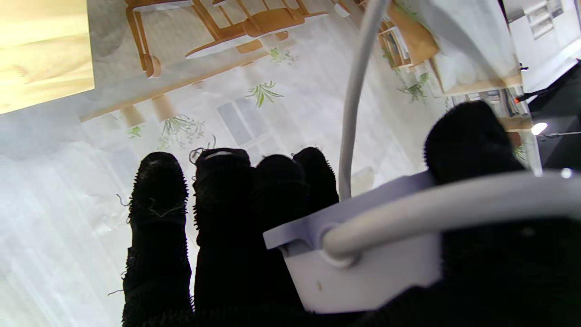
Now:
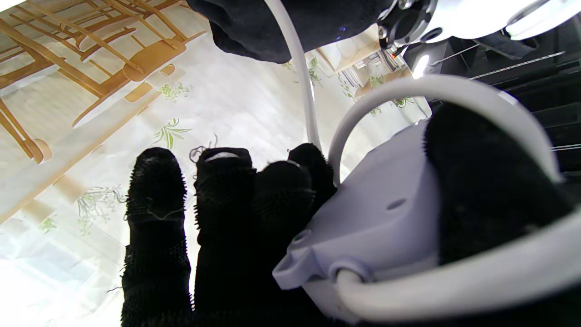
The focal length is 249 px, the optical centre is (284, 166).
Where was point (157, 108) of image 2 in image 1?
[260, 66]
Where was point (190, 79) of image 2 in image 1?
[299, 51]
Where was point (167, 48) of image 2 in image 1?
[287, 17]
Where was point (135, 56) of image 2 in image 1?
[257, 15]
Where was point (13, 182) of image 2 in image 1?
[123, 85]
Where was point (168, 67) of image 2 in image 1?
[283, 33]
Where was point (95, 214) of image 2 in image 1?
[174, 139]
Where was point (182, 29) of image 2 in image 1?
[306, 4]
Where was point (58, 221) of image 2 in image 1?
[143, 132]
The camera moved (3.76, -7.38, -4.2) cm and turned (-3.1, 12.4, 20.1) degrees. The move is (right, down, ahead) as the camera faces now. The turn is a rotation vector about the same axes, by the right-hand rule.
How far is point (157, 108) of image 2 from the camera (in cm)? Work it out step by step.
In image 1: (260, 66)
Lens distortion: small
Corrected for the turn = (260, 66) rotated by (3.1, -12.4, -20.1) degrees = (164, 69)
Parallax in y = 69 - 108 = -39 px
Pixels from centre = 69 - 166 = -97 px
Depth = (focal length * move down - pixels from centre * move ahead) / parallax = (249 * (-7.38) - (-97) * (-4.2)) / (-39) = (-1837.62 - 407.4) / (-39) = -2245.02 / (-39) = 57.6 cm
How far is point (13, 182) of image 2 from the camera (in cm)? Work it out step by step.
In image 1: (123, 85)
Lens distortion: too large to triangulate
Depth ~ 42.1 cm
